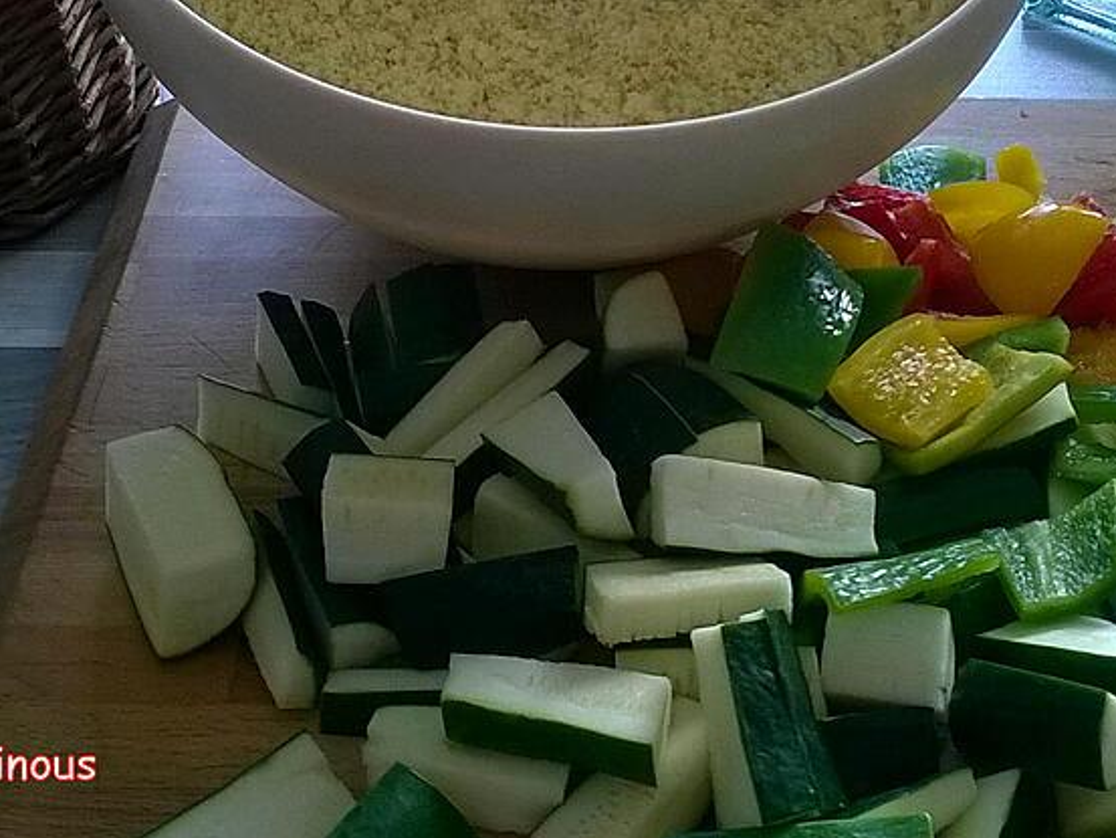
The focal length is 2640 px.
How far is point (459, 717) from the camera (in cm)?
57.6
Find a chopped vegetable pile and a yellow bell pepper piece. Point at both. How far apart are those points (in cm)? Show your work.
Chopped vegetable pile: pixel (814, 582), depth ≈ 59.8 cm
Yellow bell pepper piece: pixel (911, 382), depth ≈ 64.7 cm
Offset across the image ≈ 5.0 cm
Depth offset = 64.7 - 59.8 = 4.9 cm
Total distance = √(offset across the image² + depth offset²) = √(5.0² + 4.9²) = 7.0 cm
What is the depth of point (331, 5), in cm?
67.7
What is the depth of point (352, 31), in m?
0.67
